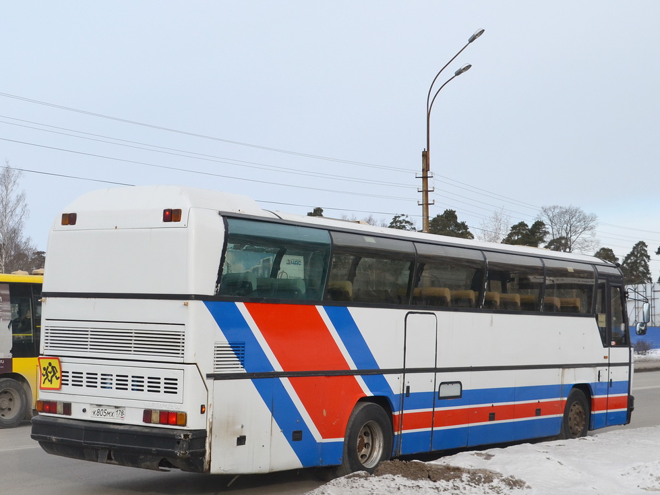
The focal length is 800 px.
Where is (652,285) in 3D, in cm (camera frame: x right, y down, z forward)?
(3155, 372, 7774)

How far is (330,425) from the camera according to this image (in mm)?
9377

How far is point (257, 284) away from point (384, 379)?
2.53m

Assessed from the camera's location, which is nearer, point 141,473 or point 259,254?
point 259,254

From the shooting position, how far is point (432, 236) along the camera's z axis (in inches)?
455

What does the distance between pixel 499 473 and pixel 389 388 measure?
1.97 metres

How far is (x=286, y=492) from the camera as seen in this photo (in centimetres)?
924

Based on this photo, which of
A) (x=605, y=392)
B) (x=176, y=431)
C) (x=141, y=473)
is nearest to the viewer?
(x=176, y=431)

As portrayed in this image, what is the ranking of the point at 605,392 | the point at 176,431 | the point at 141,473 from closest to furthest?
the point at 176,431 < the point at 141,473 < the point at 605,392

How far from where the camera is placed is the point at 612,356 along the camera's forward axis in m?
15.0

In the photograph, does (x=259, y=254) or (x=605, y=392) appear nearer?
(x=259, y=254)

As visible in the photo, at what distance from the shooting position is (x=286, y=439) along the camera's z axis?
882cm

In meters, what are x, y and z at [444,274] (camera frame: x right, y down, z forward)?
(1.64, 0.38, 11.42)

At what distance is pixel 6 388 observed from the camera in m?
15.2

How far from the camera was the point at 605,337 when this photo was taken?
48.4 ft

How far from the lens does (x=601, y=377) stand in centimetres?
1468

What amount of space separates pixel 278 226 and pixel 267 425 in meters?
2.20

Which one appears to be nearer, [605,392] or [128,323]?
[128,323]

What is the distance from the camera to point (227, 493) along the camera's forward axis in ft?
29.9

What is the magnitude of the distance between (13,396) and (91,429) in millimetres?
8083

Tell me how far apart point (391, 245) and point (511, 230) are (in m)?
53.0

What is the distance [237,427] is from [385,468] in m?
1.86

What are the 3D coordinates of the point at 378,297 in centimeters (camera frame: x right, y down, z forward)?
(63, 64, 1027)
